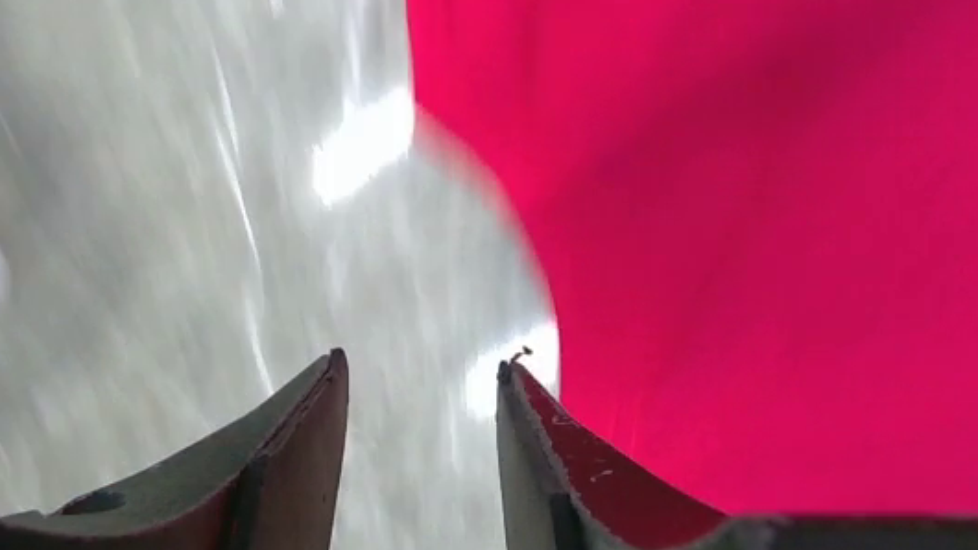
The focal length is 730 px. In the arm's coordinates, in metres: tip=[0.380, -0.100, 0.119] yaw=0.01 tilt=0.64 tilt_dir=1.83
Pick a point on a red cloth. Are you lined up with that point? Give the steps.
Red cloth: at (737, 67)
Where the gripper would land if lowered vertically: (491, 262)
Offset right in the picture: about 0.073 m
Offset up in the picture: about 0.064 m
Picture right, in the arm's axes = (cos(yaw), sin(yaw)) = (cos(0.01), sin(0.01)) = (1.000, 0.010)
Picture up, in the arm's axes = (-sin(yaw), cos(yaw)) = (-0.010, 1.000)
Move = offset right * picture right + offset up * picture up = 0.073 * (1.000, 0.010) + 0.064 * (-0.010, 1.000) = (0.072, 0.065) m
New position = tip + move = (0.380, -0.100) + (0.072, 0.065) = (0.452, -0.035) m
Length of the move = sqrt(0.072^2 + 0.065^2) = 0.097 m
Lined up (within 0.02 m)? 0.097 >= 0.02, so no
